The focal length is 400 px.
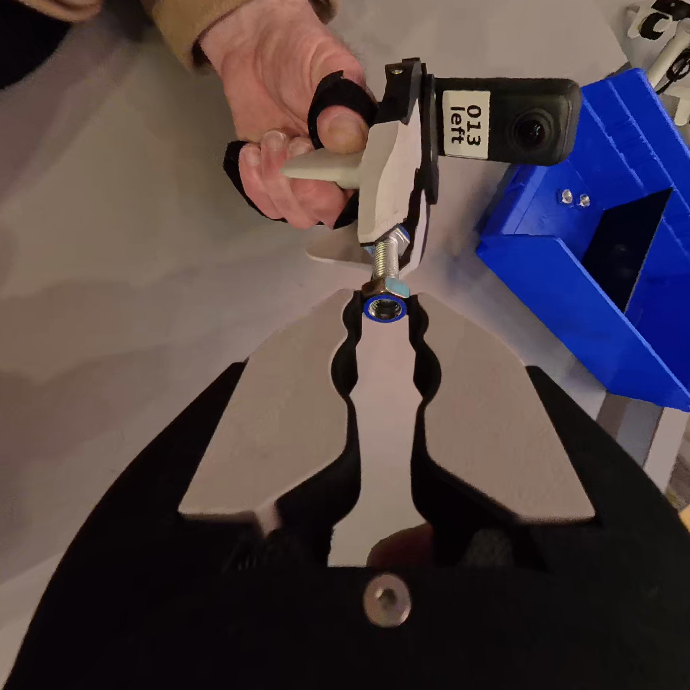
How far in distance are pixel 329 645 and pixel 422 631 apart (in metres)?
0.011

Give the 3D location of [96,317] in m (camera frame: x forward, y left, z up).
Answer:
(0.262, 0.148, 0.019)

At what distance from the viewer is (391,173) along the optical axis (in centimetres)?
14.9

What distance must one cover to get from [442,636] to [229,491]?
0.129 feet

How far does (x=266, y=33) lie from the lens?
21.5 cm

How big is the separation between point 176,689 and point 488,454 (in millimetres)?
54

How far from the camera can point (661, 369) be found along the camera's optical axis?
0.341 m

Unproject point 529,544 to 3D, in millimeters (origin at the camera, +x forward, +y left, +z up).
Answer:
(61, -29, -30)

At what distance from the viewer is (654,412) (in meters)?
0.501

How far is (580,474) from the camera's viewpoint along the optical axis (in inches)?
2.67

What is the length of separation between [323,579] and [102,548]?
34 millimetres

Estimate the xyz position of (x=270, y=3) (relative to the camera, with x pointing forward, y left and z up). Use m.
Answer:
(0.217, 0.039, 0.192)

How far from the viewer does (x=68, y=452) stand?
0.852 feet

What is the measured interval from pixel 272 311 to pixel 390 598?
0.861 ft

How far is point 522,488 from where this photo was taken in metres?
0.067

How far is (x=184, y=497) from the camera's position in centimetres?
7.1

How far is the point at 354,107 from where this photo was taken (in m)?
0.171
